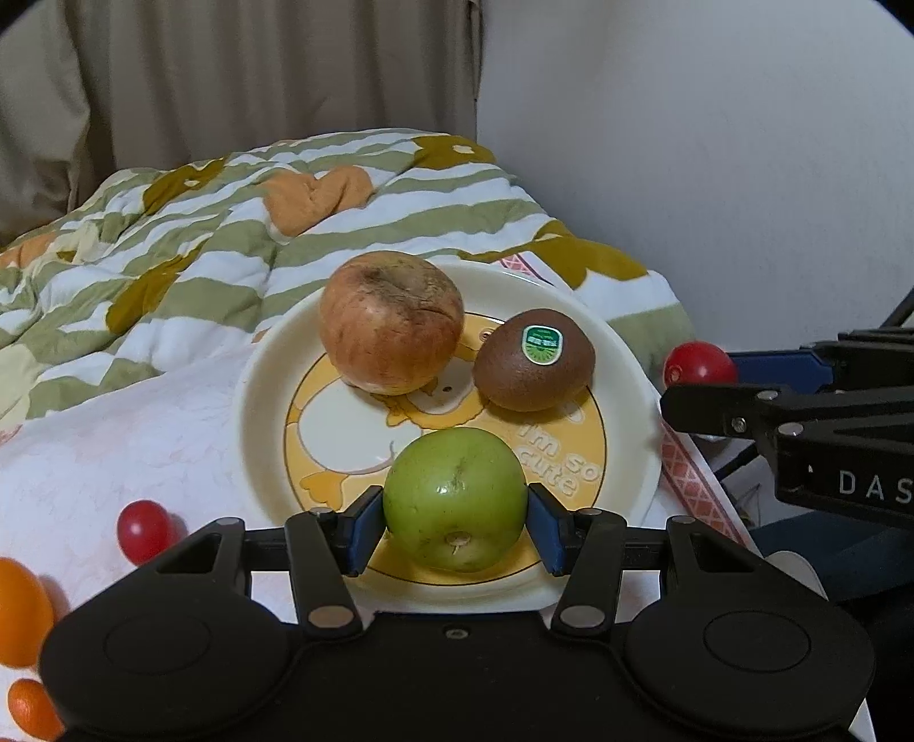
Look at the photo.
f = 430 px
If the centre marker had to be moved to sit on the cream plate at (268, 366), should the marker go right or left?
left
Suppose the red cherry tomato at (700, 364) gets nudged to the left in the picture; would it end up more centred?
yes
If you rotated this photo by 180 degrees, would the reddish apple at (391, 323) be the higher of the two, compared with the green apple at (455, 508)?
no
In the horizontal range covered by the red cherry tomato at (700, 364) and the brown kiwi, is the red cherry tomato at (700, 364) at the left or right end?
right
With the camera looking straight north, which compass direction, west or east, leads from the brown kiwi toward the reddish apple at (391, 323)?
west
